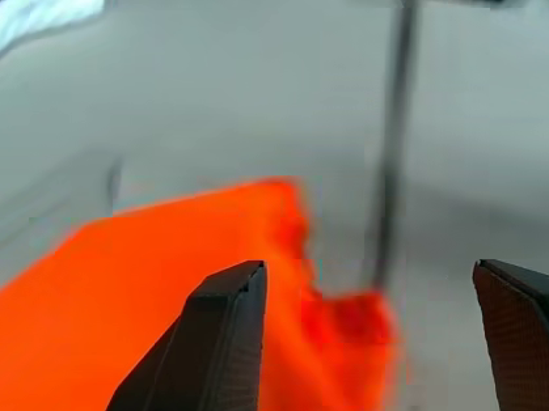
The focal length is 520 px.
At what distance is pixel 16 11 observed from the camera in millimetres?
447

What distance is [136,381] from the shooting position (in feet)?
0.22

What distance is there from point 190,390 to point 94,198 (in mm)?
243

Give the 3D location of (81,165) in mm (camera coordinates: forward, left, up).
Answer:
(316, 112, 23)

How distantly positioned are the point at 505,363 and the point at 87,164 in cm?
28.2

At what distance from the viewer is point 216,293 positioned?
0.08m

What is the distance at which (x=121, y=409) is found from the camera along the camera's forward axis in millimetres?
64

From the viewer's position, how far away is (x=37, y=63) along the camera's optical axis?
440 mm

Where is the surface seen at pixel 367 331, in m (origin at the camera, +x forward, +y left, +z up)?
(0.181, -0.034, -0.046)

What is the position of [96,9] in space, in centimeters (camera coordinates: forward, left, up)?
(53.1, 17.3, 19.1)

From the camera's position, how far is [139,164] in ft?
1.04

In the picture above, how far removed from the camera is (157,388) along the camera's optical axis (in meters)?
0.07

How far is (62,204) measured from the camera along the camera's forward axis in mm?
284

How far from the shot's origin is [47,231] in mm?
264
